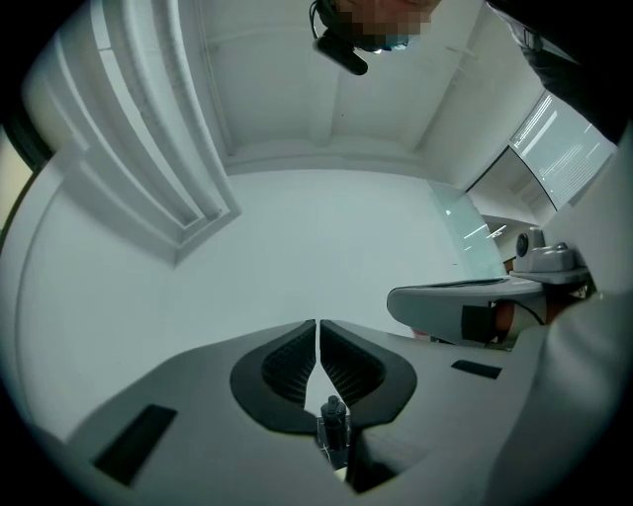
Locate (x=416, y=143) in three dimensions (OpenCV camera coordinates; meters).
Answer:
(1.798, -1.935, 2.068)

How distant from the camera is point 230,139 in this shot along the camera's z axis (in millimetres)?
1661

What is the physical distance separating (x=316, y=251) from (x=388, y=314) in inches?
26.57

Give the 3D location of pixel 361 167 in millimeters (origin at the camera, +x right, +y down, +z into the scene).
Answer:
(605, -1146, 1866)

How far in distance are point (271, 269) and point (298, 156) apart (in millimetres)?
1626

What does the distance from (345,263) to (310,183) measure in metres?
0.891

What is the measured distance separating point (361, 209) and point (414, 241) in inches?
22.56

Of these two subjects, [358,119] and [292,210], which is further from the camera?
[358,119]

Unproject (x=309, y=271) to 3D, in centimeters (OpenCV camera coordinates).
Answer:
(-5.9, 14.6, 102.1)

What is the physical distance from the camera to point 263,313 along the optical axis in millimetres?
873

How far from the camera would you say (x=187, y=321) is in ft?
2.561

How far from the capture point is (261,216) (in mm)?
1199

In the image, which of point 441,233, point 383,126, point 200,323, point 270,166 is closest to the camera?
point 200,323

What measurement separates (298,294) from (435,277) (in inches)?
44.91

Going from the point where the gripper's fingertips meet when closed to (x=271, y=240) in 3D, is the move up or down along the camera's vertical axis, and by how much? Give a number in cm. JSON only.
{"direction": "up", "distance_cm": 12.7}

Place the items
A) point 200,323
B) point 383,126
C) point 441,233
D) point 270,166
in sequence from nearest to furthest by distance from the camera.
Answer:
1. point 200,323
2. point 441,233
3. point 270,166
4. point 383,126

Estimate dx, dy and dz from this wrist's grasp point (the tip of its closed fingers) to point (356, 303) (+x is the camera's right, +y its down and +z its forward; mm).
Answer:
(251, 305, 834)

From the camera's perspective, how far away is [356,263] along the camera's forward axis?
1.072 metres

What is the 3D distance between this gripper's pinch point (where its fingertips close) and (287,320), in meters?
0.872

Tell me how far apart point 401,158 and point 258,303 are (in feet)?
9.373

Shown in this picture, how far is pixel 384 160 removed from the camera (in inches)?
80.07

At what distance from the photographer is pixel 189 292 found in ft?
2.871

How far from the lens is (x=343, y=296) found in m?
0.959

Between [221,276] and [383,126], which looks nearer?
[221,276]

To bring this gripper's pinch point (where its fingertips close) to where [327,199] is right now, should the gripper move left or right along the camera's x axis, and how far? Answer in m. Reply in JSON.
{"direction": "right", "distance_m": 0.086}

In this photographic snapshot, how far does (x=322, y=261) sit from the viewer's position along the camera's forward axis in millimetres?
1061

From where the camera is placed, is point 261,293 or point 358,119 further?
point 358,119
